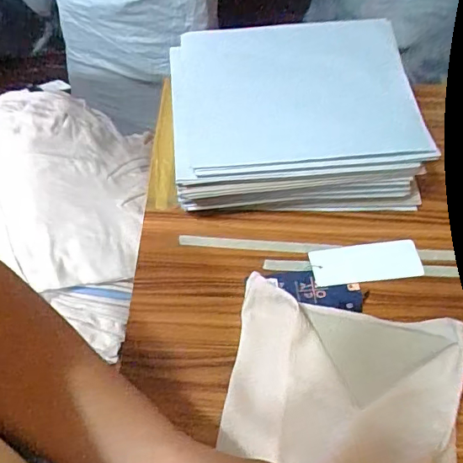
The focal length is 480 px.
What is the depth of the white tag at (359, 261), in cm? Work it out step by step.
Endpoints: (311, 269), (420, 258)
Physical size ≈ 11.9 cm
Apparent size = √((420 − 311)² + (269 − 258)²) = 110 px
Depth = focal length × physical size ÷ apparent size = 480 × 11.9 ÷ 110 = 51.9 cm
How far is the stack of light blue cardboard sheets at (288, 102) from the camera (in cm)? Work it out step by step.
Endpoints: (174, 152), (440, 152)
Physical size ≈ 31.5 cm
Apparent size = 440 − 174 = 266 px
Depth = focal length × physical size ÷ apparent size = 480 × 31.5 ÷ 266 = 56.8 cm
